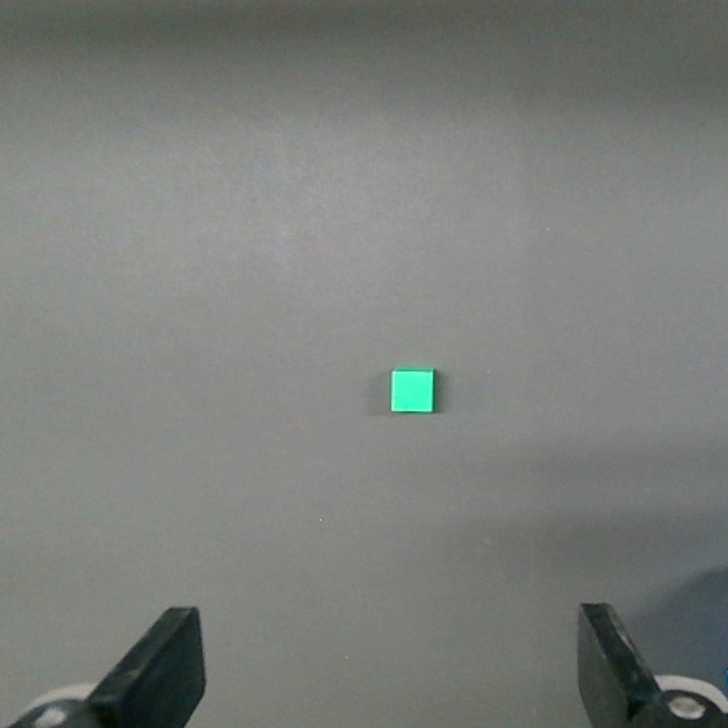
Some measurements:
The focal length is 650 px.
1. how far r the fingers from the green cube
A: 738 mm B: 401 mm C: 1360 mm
B
